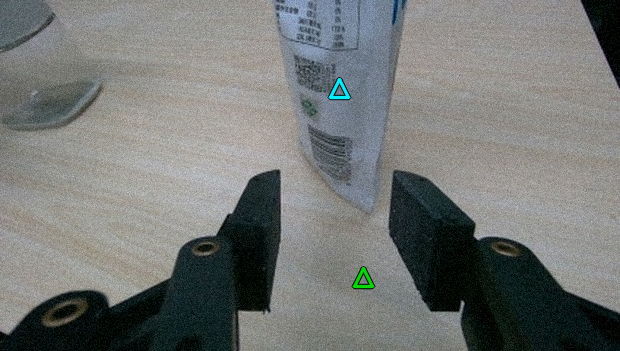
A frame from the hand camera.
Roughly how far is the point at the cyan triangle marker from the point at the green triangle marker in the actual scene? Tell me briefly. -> I get 90 mm.
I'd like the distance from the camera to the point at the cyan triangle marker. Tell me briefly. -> The camera is 135 mm from the point at the cyan triangle marker.
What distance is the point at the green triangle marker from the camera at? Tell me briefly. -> 155 mm or so.
